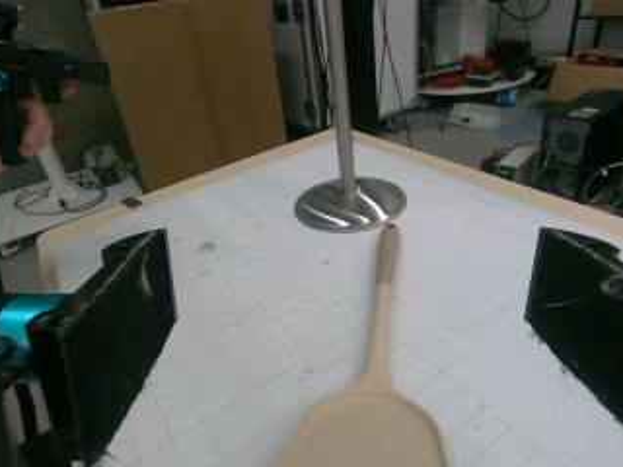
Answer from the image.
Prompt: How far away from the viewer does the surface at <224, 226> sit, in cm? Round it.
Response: 55 centimeters

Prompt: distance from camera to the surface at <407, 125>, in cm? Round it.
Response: 271 centimeters

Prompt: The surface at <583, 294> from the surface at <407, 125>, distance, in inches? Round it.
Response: 110 inches

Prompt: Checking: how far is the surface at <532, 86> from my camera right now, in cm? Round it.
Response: 302 centimeters

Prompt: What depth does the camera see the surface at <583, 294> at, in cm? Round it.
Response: 8 centimeters

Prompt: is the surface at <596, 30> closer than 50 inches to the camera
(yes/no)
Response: no

